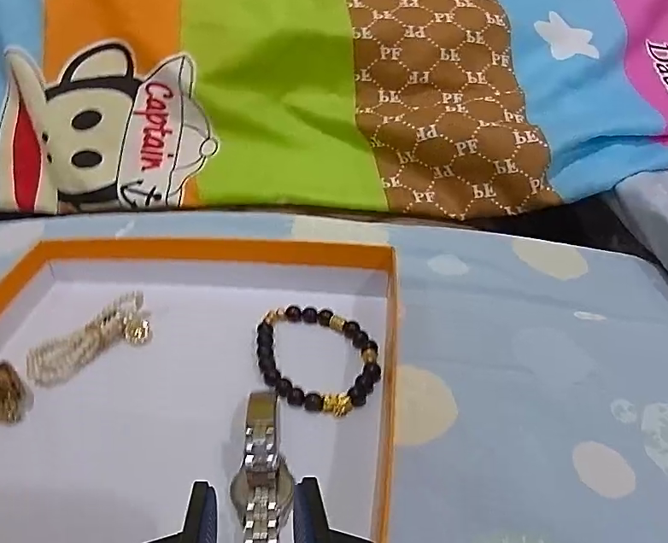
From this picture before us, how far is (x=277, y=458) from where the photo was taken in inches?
7.06

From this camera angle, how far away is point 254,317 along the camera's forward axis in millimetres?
266

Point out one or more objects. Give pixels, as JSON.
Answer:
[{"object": "dark bead bracelet", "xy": [319, 364]}]

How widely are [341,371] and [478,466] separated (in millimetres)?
75

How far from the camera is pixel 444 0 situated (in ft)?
1.411

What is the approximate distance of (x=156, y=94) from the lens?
436 mm

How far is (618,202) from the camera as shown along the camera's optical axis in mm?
371

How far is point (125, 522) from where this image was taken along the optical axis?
0.164 metres

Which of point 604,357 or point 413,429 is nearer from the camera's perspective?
point 413,429

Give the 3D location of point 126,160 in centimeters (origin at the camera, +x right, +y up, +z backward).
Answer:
(-17.5, 10.2, -43.0)

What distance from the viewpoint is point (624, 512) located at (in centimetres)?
16.8

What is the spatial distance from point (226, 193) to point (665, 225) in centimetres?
33.4

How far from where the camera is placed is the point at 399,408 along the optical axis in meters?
0.216

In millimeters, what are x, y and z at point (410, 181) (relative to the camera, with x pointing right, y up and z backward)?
(63, 75, -429)

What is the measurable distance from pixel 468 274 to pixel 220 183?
22.3 cm

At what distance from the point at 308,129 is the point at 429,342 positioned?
256mm

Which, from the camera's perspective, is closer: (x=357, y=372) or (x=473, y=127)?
(x=357, y=372)

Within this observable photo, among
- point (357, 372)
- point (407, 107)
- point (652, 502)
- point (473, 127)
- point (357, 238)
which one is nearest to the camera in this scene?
point (652, 502)
